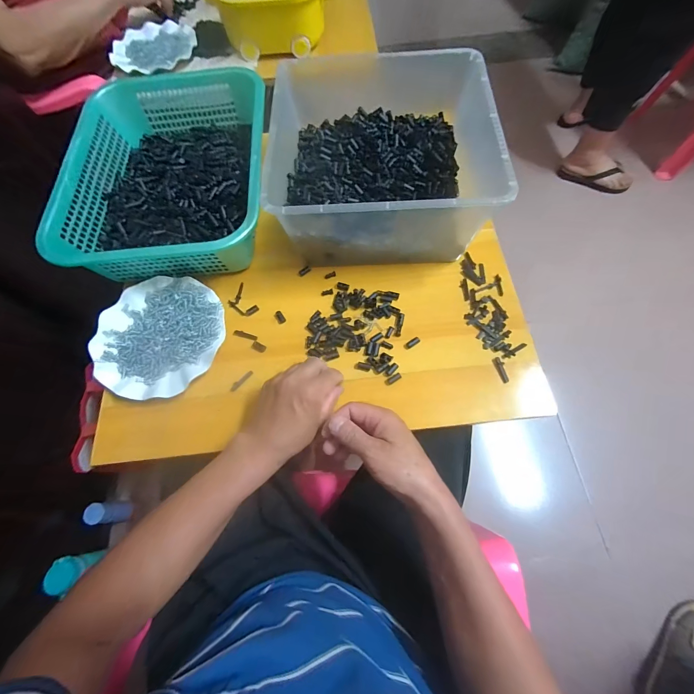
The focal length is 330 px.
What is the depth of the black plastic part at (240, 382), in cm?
46.2
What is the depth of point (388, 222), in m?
0.43
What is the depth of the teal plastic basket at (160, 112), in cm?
54.0
